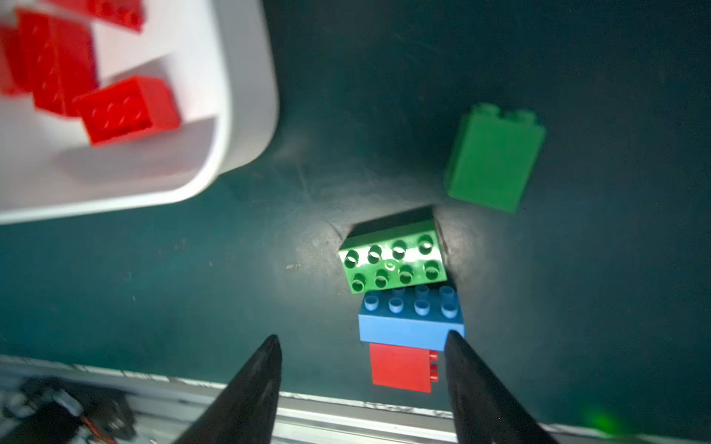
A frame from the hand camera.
### How much depth separates pixel [471, 14] from pixel [413, 349], in meters?
0.027m

### Distance of pixel [413, 349] relative to pixel [92, 99], in meters?
0.272m

### What's the depth to pixel [534, 39], in meters?
0.128m

### Which one is less deep in the scene, pixel [92, 99] or pixel [459, 316]?
Pixel [459, 316]

### What's the spatial distance between pixel [459, 316] and pixel [166, 77], in meters?
0.254m

### Is the gap between the camera and pixel [166, 77] smaller than 0.09m? Reply YES or NO.
NO

